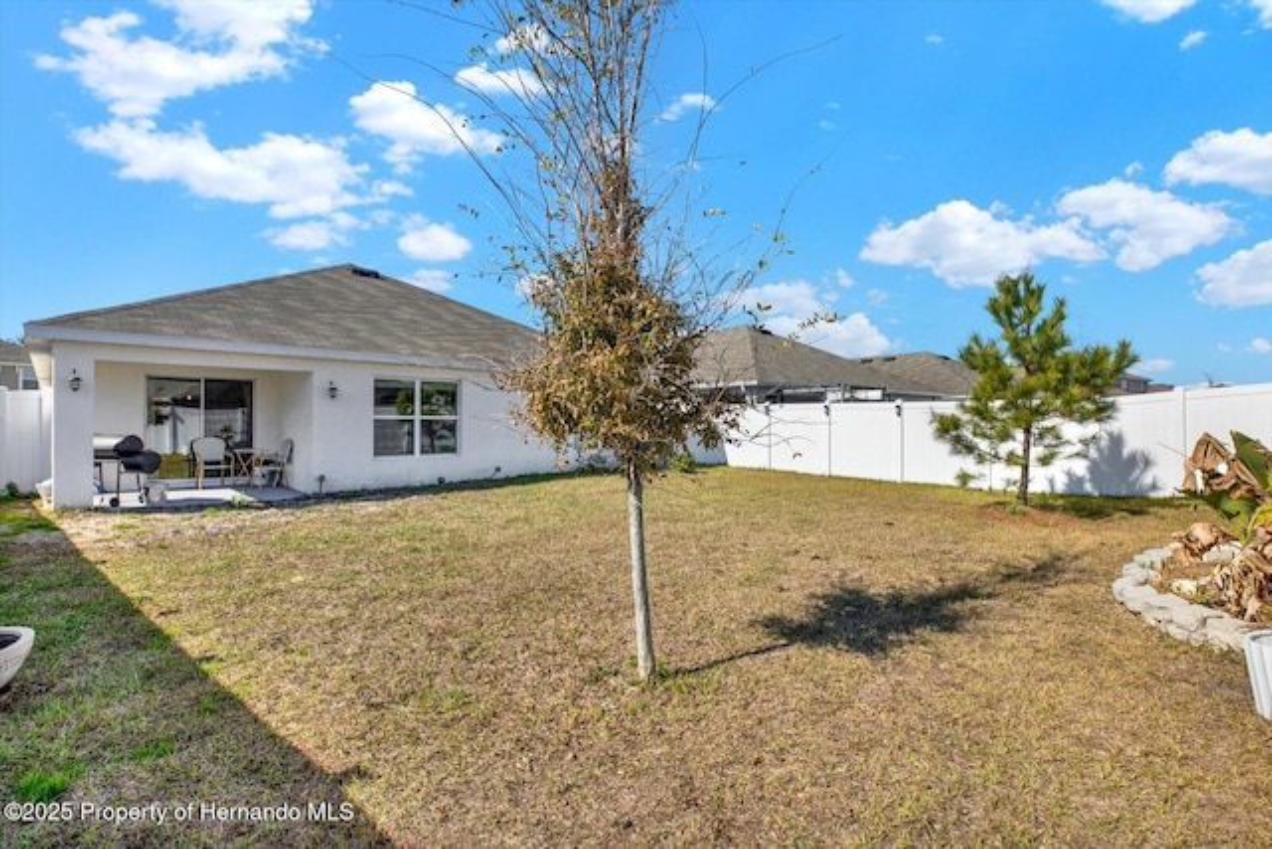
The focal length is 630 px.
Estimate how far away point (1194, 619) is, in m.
4.793
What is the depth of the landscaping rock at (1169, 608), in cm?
509.2
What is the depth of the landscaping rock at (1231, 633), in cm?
453.1
